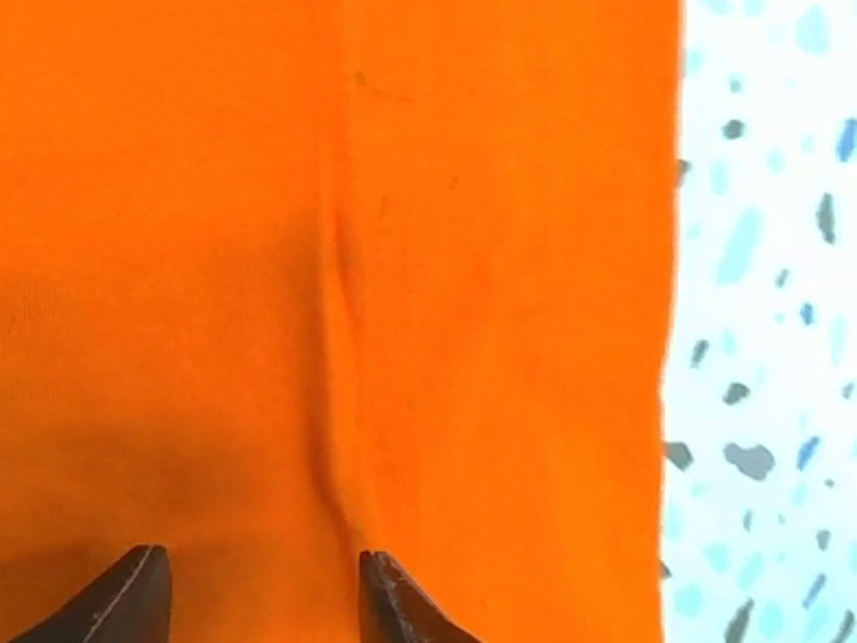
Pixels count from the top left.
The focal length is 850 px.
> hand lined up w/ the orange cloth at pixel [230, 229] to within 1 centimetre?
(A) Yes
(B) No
(B) No
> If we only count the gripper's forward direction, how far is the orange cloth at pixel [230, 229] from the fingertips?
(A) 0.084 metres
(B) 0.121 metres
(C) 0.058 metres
(C) 0.058 metres
